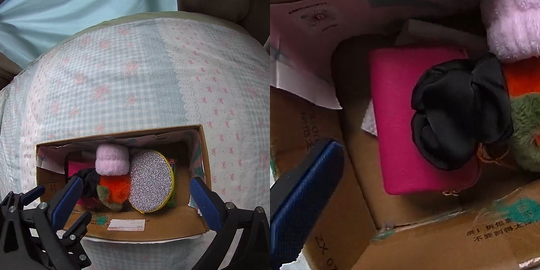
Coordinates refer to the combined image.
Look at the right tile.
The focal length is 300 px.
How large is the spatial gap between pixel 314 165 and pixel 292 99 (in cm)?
7.9

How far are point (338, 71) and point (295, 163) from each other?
0.093m

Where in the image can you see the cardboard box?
[431, 250]

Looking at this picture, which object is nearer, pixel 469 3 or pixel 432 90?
pixel 432 90

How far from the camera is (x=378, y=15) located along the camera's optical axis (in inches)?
7.25

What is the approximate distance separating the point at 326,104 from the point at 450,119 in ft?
0.310

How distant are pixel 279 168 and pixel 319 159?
0.054m

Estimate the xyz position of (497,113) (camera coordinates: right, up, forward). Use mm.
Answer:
(51, 11, 161)

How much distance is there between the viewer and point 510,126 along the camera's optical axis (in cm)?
16.4

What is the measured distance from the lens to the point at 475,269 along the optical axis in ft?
0.481

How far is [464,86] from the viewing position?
15.0 cm

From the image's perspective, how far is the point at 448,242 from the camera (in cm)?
18.2

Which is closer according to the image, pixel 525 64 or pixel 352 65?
pixel 525 64

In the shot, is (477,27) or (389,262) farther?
(477,27)

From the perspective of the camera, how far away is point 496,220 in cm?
18.6

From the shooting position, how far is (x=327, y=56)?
0.217m

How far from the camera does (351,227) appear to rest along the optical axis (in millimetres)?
198

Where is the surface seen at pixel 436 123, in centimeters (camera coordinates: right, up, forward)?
(1.6, 0.6, 15.3)
